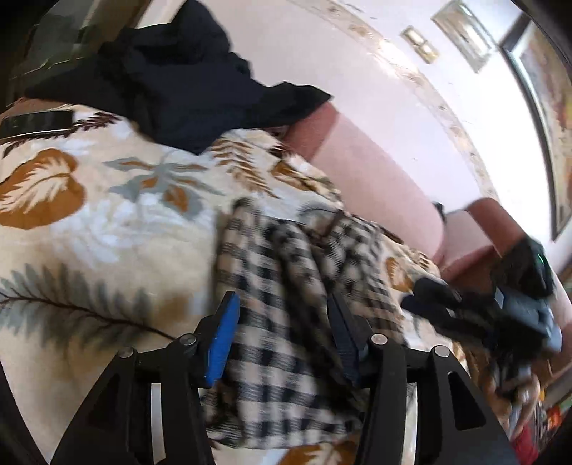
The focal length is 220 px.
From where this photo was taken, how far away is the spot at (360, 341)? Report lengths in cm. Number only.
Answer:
7.5
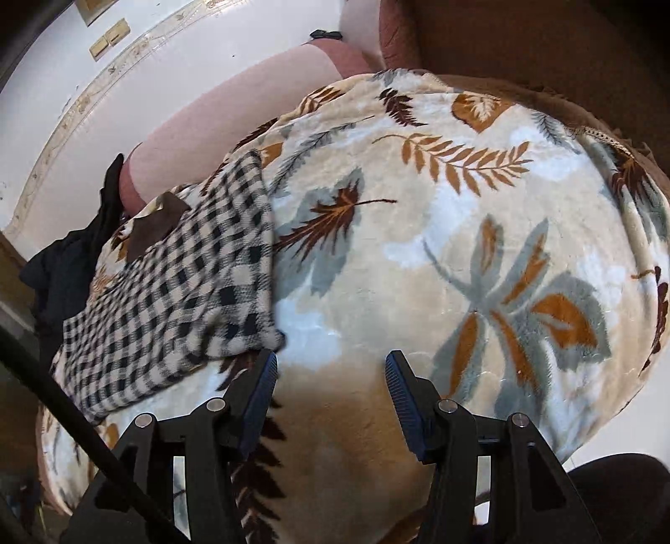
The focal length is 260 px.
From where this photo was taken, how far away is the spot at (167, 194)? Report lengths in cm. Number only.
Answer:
40.2
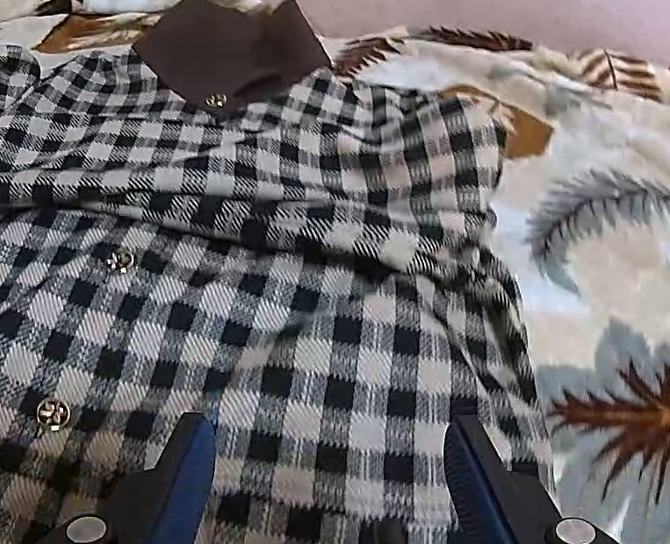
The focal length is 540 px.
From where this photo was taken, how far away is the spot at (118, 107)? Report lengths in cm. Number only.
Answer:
38.3
